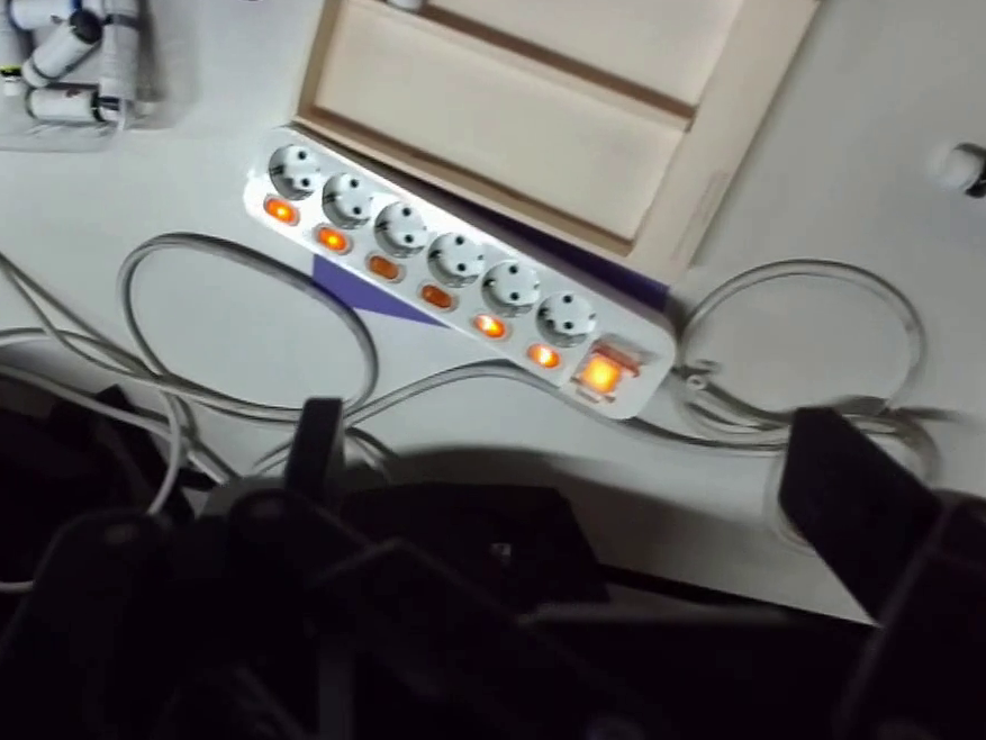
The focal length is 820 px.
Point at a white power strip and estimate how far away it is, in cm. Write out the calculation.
Location: (587, 339)
Edges: (256, 161), (661, 381)
Size in the image = √((661 − 256)² + (381 − 161)²) = 461 px
Physical size ≈ 31.3 cm
Depth = focal length × physical size ÷ size in the image = 820 × 31.3 ÷ 461 = 55.7 cm
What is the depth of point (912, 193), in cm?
50.6
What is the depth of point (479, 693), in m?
0.075
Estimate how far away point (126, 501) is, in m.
0.722
